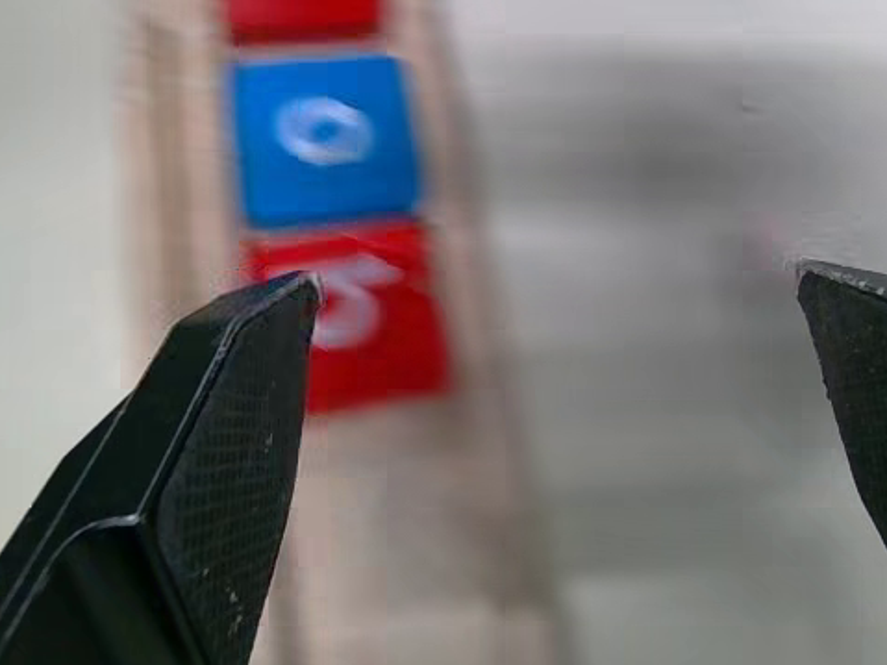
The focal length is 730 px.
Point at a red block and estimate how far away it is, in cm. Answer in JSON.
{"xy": [380, 351], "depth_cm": 12.6}
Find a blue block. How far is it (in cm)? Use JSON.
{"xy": [323, 128], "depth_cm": 13.6}
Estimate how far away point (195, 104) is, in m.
0.139
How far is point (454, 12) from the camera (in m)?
0.158
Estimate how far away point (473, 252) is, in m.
0.141
